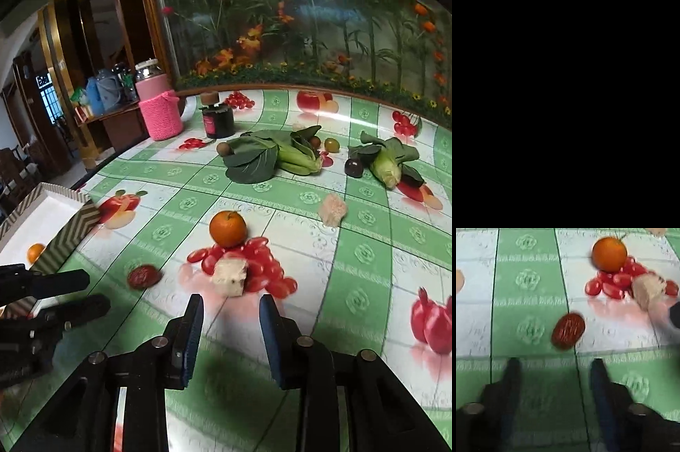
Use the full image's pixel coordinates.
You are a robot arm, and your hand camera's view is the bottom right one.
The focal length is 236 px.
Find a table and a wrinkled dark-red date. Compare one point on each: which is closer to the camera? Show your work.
Table: pixel (527, 239), depth ≈ 22.6 cm
Wrinkled dark-red date: pixel (568, 330), depth ≈ 15.9 cm
Compare the depths: 15.9 < 22.6
Closer: wrinkled dark-red date
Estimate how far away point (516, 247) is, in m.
0.218
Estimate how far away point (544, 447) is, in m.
0.123
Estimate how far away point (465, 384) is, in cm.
14.1
